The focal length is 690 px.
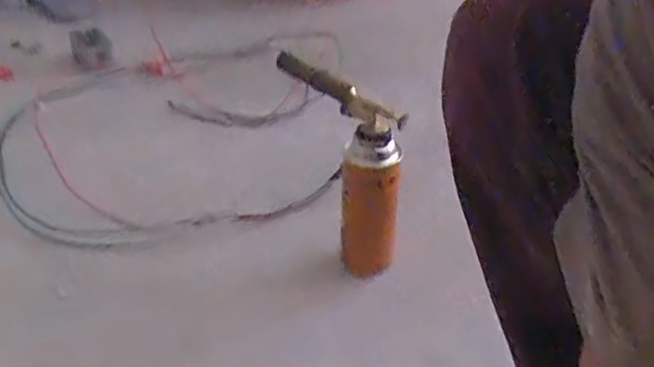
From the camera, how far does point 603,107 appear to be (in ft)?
0.971

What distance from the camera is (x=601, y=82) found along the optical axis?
0.966 feet

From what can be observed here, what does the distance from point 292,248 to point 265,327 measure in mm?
178

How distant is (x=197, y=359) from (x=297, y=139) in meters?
0.547

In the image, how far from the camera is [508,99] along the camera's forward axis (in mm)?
417

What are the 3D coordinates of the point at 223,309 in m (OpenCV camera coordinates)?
(-0.124, 0.151, 0.825)

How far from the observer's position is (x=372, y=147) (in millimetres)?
773

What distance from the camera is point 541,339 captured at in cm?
45.4

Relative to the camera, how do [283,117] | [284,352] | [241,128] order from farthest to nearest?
1. [283,117]
2. [241,128]
3. [284,352]

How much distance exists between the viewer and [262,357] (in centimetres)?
86.8

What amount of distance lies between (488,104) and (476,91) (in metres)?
0.012

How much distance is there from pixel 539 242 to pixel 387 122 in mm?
343

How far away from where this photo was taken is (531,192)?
0.433 m

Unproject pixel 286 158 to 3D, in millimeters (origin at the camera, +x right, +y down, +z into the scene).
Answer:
(-74, -45, 1241)

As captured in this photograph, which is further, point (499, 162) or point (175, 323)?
point (175, 323)

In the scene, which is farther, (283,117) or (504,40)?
(283,117)

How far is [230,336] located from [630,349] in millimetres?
588

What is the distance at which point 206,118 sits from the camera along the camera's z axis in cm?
100.5

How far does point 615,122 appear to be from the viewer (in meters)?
0.293

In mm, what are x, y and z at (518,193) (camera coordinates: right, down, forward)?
(119, 6, 429)

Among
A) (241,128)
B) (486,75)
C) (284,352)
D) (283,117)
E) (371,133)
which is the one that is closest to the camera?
(486,75)

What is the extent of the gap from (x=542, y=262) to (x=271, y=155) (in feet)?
2.613

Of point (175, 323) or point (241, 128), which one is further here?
point (241, 128)
